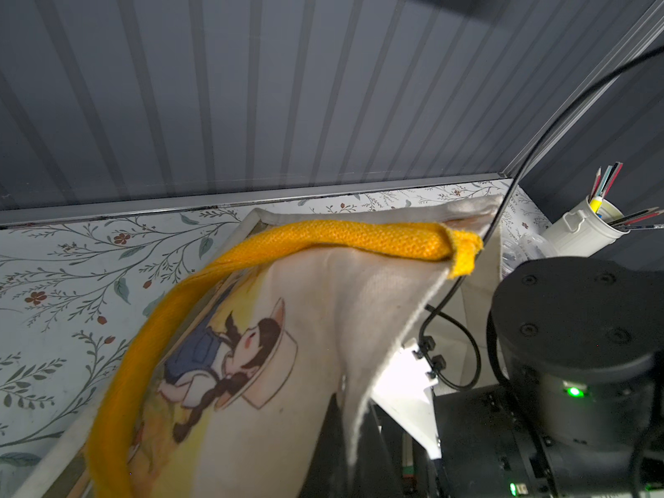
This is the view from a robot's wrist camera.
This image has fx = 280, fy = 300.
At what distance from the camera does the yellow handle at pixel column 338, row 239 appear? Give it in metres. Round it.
0.12

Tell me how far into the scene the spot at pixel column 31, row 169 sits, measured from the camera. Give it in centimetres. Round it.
34

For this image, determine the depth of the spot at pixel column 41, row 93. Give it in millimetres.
291

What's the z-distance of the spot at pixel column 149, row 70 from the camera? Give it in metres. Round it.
0.30

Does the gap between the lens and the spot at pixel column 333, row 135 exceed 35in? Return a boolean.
false

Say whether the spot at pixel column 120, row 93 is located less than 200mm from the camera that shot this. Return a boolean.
false

